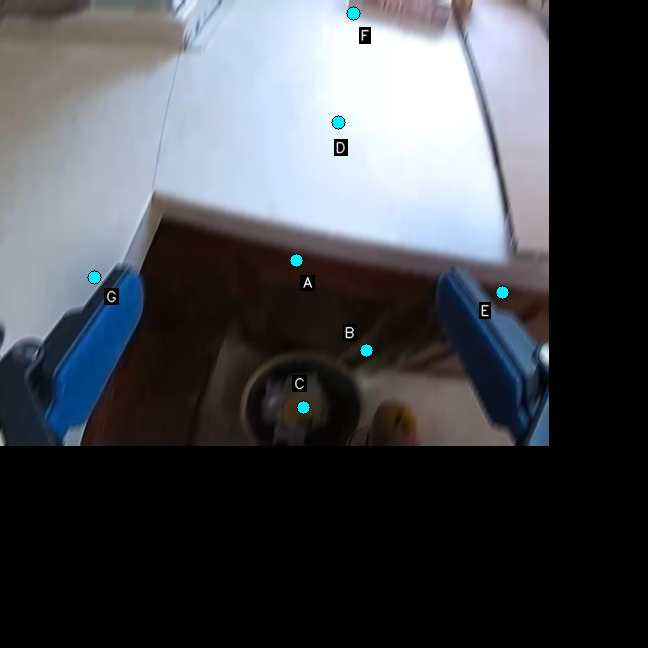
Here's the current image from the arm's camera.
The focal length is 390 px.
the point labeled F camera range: 43.5 cm
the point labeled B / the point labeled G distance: 53.7 cm
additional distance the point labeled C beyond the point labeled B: 18.0 cm
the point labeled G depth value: 27.0 cm
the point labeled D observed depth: 34.2 cm
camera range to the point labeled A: 37.8 cm
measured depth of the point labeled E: 31.2 cm
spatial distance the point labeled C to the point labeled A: 62.6 cm
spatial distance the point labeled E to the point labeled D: 22.2 cm
